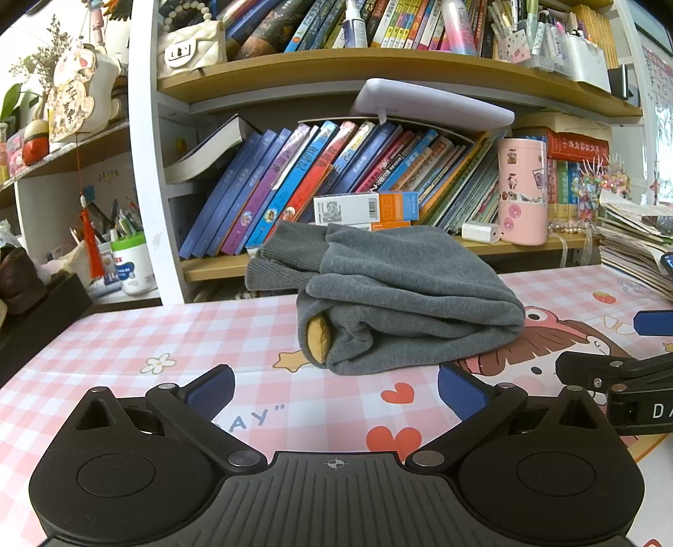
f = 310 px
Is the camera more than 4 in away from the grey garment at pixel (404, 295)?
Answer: yes
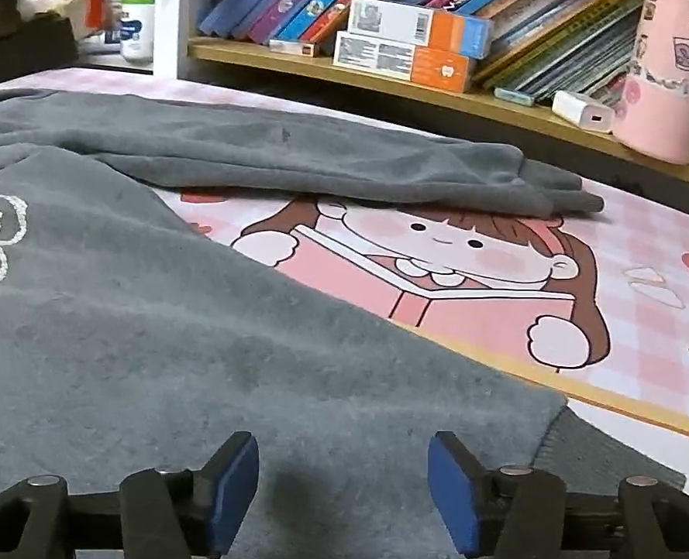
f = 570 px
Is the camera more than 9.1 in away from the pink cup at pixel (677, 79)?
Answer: yes
